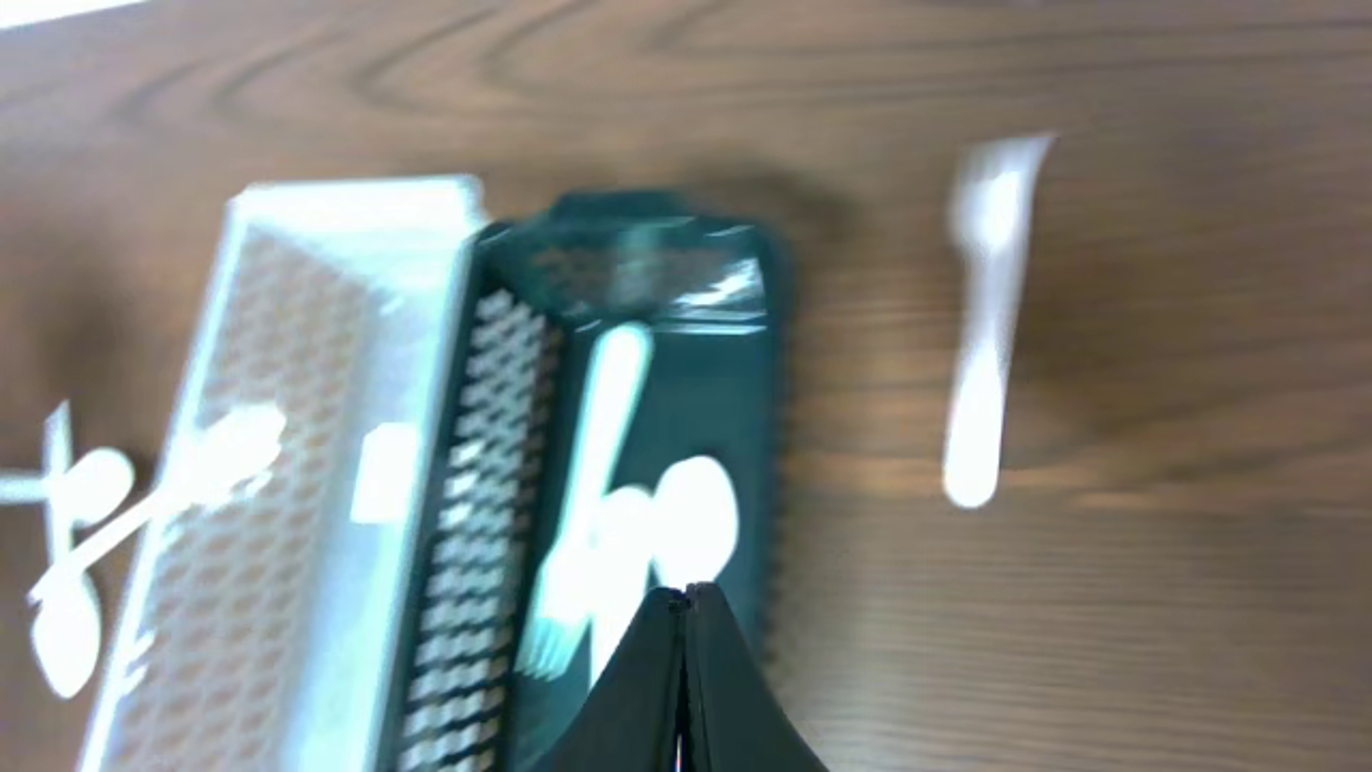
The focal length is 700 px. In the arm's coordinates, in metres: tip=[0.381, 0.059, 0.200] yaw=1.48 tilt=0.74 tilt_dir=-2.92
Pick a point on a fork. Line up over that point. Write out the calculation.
Fork: pixel (993, 191)
Going straight down, the gripper lands at: (818, 595)
Error right in the picture ≈ 0.087 m
Error up in the picture ≈ 0.174 m
Picture right, in the arm's axes = (cos(yaw), sin(yaw)) = (cos(1.48), sin(1.48)) = (0.091, 0.996)
Picture up, in the arm's axes = (-sin(yaw), cos(yaw)) = (-0.996, 0.091)
Move = error right × picture right + error up × picture up = 0.087 × (0.091, 0.996) + 0.174 × (-0.996, 0.091) = (-0.165, 0.102) m
New position = tip + move = (0.381, 0.059) + (-0.165, 0.102) = (0.216, 0.161) m
Distance to move = √((-0.165)² + 0.102²) = 0.194 m
Lined up before the move (within 0.02 m)? 0.194 ≥ 0.02, so no
